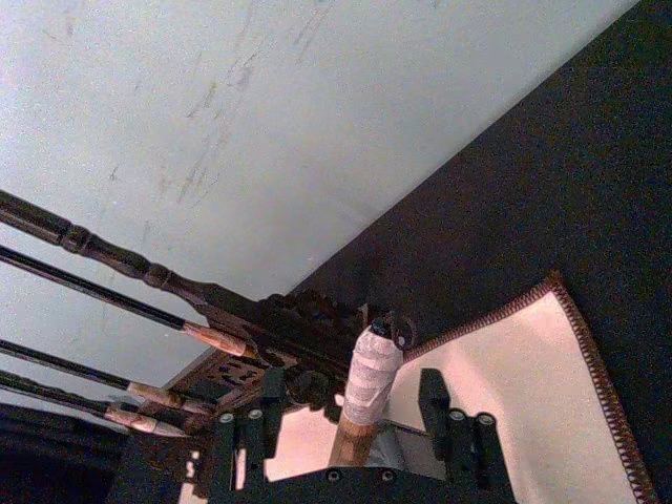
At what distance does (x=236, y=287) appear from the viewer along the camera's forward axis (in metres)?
0.504

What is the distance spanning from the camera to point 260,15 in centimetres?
26.7

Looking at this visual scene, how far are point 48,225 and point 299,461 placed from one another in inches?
9.70

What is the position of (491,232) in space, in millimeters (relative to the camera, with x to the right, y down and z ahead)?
(100, -13, 261)

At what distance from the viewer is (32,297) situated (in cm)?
55.1

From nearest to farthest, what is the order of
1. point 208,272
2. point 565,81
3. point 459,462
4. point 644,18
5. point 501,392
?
point 459,462 → point 501,392 → point 644,18 → point 565,81 → point 208,272

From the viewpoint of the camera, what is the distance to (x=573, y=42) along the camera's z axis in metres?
0.267

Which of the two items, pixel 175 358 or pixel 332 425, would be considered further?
pixel 175 358

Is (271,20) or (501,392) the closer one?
(501,392)

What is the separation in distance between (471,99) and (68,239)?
0.897ft

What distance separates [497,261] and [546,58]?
147 millimetres

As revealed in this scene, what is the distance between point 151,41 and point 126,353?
1.748 feet

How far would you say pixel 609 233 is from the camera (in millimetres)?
197

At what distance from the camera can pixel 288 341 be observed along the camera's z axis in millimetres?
243

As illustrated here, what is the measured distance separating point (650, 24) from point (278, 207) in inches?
11.70

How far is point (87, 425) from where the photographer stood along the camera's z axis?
37.17 inches

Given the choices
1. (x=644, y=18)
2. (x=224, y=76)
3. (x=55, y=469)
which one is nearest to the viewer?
(x=644, y=18)

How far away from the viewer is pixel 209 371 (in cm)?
29.6

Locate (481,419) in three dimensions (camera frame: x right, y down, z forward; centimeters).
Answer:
(4.9, 5.6, 13.6)

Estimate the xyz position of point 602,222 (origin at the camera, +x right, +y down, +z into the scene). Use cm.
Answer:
(13.3, -1.5, 20.3)

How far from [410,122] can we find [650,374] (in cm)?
22.8

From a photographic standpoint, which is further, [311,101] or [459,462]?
[311,101]

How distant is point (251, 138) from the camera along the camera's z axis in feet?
1.113
